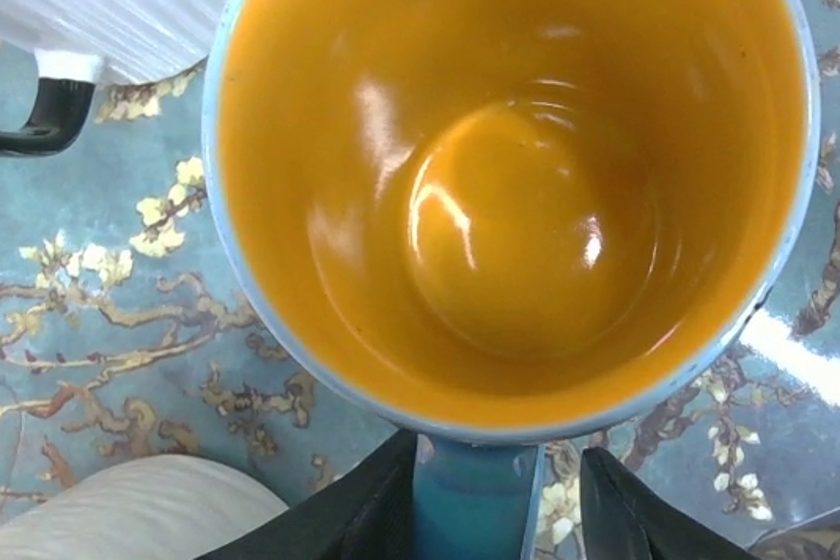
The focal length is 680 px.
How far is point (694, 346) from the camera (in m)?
0.091
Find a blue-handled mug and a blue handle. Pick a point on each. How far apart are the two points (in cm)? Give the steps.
Blue-handled mug: pixel (513, 154), depth ~ 12.5 cm
Blue handle: pixel (475, 482), depth ~ 11.0 cm
Difference in the image plane ~ 5.8 cm
Depth difference = 12.5 - 11.0 = 1.5 cm
Straight-line distance = sqrt(difference in the image plane**2 + depth difference**2) = sqrt(5.8**2 + 1.5**2) = 6.0 cm
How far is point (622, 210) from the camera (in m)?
0.122
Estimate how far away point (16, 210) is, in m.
0.218
